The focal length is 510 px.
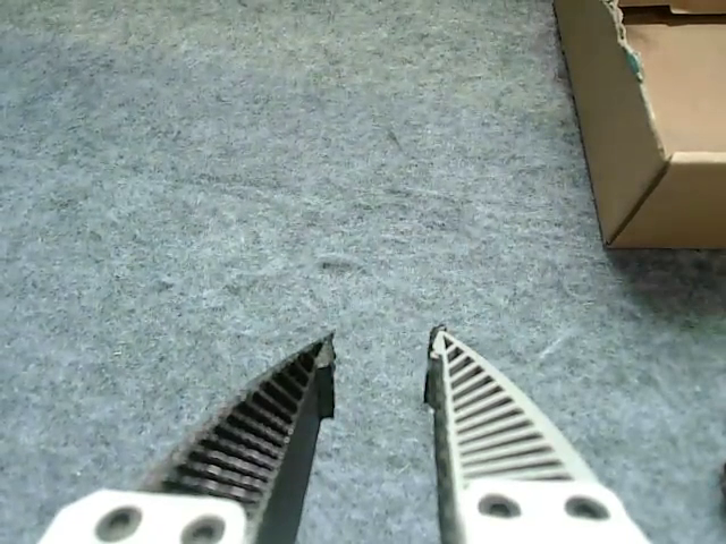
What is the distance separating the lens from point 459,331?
183mm

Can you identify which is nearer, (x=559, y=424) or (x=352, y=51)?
(x=559, y=424)

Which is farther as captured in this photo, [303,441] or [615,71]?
[615,71]

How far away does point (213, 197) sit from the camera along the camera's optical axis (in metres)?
0.219

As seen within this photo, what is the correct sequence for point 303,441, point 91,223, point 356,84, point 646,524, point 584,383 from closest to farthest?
point 303,441 < point 646,524 < point 584,383 < point 91,223 < point 356,84

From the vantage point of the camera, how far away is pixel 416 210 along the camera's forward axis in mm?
209

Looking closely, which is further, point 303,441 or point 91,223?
point 91,223

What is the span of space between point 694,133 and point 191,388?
0.225 m

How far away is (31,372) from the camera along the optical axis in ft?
0.615

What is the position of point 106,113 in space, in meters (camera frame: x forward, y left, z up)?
(0.247, 0.124, 0.076)

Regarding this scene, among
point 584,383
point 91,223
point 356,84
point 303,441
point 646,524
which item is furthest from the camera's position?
point 356,84

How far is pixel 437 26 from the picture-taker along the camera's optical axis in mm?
260

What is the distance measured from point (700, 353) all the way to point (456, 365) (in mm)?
111

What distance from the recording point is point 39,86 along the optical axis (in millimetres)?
260

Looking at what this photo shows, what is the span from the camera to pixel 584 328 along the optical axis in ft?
0.592

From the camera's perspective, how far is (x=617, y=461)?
0.523 feet

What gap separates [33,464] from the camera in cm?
17.2

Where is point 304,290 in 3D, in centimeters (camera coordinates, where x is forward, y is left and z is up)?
(19.5, 2.2, -0.7)

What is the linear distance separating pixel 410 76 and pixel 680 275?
14.5 centimetres

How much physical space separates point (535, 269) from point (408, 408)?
7.1cm

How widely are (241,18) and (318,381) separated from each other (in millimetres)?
230

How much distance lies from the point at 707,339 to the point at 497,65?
0.150 metres

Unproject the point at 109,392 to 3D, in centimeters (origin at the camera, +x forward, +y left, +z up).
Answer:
(18.2, 9.0, -4.3)
